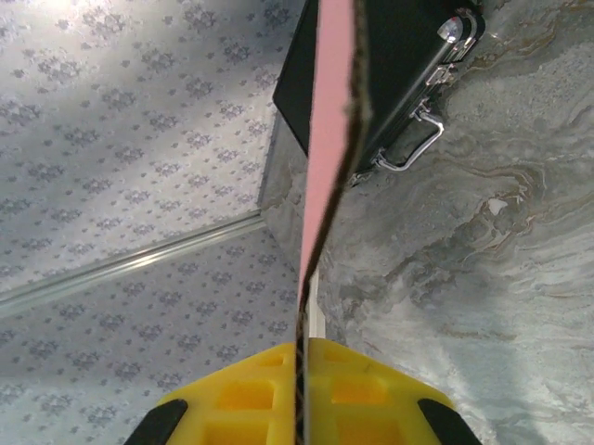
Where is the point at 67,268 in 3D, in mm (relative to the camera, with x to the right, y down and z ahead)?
(-507, 100, 789)

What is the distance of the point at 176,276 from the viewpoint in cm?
88.3

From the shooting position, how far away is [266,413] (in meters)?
0.061

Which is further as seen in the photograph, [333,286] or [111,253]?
[111,253]

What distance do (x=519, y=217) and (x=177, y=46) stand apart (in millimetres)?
516

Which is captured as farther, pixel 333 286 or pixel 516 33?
pixel 333 286

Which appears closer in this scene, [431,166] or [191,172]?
[431,166]

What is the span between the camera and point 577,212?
0.336m

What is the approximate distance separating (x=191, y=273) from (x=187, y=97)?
1.463 ft

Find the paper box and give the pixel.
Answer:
[329, 120]

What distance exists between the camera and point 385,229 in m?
0.572

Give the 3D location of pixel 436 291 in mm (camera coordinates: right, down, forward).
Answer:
(199, 99, 520)

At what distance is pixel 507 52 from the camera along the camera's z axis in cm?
34.4

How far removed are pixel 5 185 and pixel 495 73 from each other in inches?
27.56

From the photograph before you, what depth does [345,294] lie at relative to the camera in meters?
0.735

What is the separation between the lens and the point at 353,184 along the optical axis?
55.1cm

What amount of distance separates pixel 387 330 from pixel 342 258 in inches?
6.15

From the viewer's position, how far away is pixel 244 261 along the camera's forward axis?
3.109 feet
